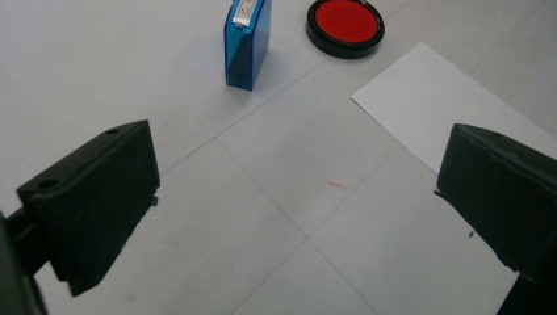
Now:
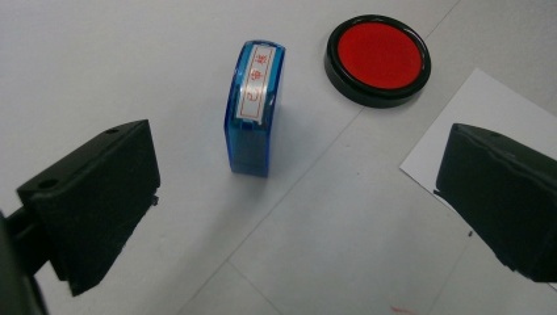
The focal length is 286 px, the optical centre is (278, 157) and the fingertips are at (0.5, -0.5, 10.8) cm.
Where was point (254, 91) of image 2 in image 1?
[246, 8]
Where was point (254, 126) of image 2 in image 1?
[244, 29]
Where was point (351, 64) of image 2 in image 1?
[323, 23]
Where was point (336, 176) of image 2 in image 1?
[303, 97]
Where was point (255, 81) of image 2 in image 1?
[247, 3]
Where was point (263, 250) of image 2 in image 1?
[242, 134]
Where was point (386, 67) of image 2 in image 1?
[350, 28]
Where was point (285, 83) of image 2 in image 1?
[273, 34]
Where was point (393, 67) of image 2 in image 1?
[355, 28]
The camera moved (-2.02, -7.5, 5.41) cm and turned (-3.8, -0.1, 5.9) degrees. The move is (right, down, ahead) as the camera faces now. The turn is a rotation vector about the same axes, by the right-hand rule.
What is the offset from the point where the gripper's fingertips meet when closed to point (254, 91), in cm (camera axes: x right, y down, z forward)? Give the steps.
Match in image 1: (246, 8)
Lens distortion: small
Corrected for the turn = (246, 8) rotated by (3.8, 0.1, -5.9) degrees = (229, -13)
Disparity in y = -13 - 91 = -104 px
Pixels from centre = -13 - 157 = -170 px
Depth = (focal length * move down - pixels from centre * move ahead) / disparity = (286 * (-7.5) - (-170) * 5.41) / (-104) = (-2145 - (-919.7)) / (-104) = -1225.3 / (-104) = 11.8 cm
Right of the camera = (x - centre x) * depth / focal length = (254 - 278) * 11.8 / 286 = -1.0 cm
Down from the camera = (y - centre y) * depth / focal length = (91 - 157) * 11.8 / 286 = -2.7 cm
Offset = (right, down, depth) - fingertips = (-1.0, -2.7, 11.8) - (0.5, -0.5, 10.8) = (-1.5, -2.2, 1.0) cm
Between the fingers? no
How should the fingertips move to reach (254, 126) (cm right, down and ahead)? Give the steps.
Match in image 1: (244, 29)
Lens distortion: small
Corrected for the turn = (244, 29) rotated by (3.8, 0.1, -5.9) degrees = (229, 10)
Disparity in y = 10 - 126 = -116 px
Pixels from centre = 10 - 157 = -147 px
Depth = (focal length * move down - pixels from centre * move ahead) / disparity = (286 * (-7.5) - (-147) * 5.41) / (-116) = (-2145 - (-795.27)) / (-116) = -1349.73 / (-116) = 11.6 cm
Right of the camera = (x - centre x) * depth / focal length = (254 - 278) * 11.6 / 286 = -1.0 cm
Down from the camera = (y - centre y) * depth / focal length = (126 - 157) * 11.6 / 286 = -1.3 cm
Offset = (right, down, depth) - fingertips = (-1.0, -1.3, 11.6) - (0.5, -0.5, 10.8) = (-1.5, -0.8, 0.8) cm
Between the fingers? maybe
